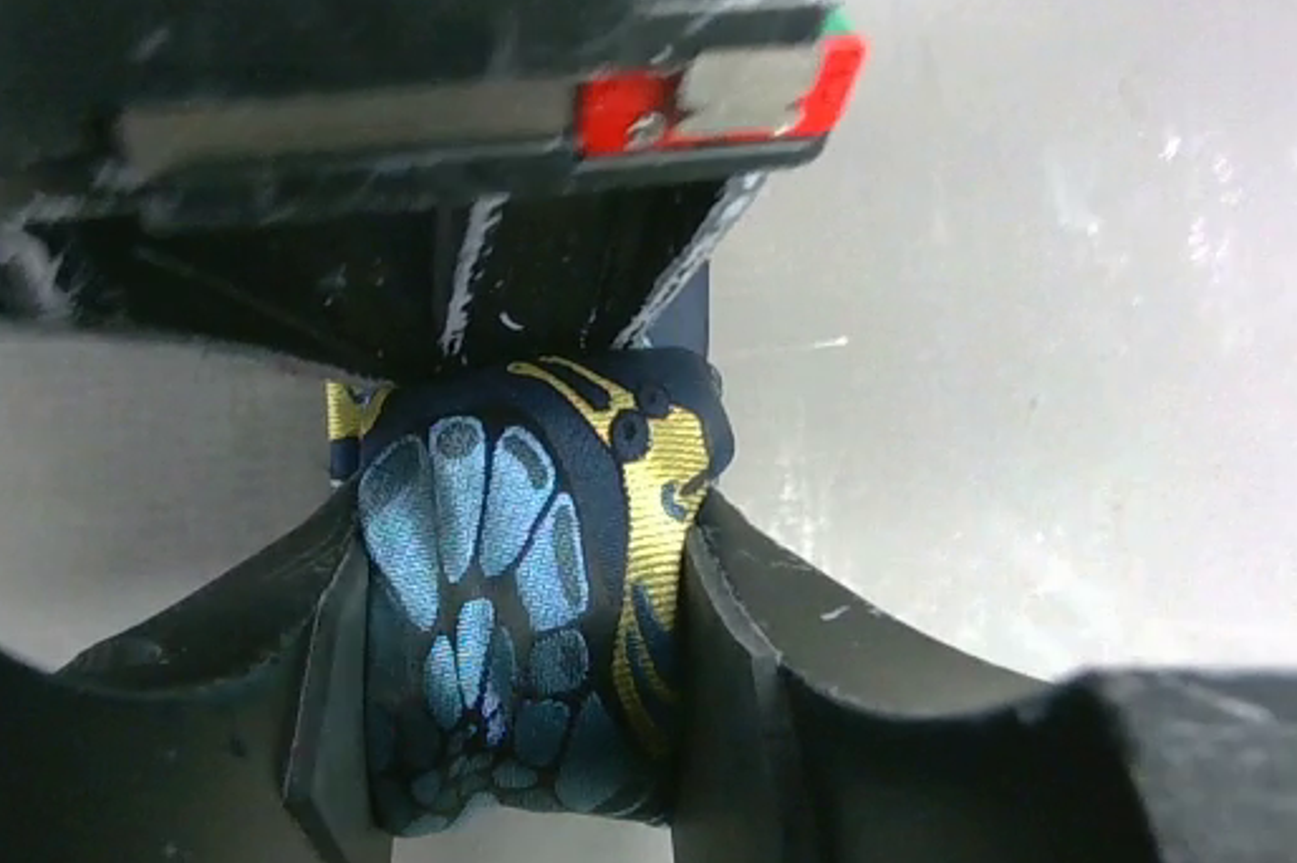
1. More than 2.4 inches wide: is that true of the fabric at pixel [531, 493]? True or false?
false
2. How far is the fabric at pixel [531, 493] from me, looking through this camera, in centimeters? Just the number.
10.7
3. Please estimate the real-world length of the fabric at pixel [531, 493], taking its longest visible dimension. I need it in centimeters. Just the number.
4.9
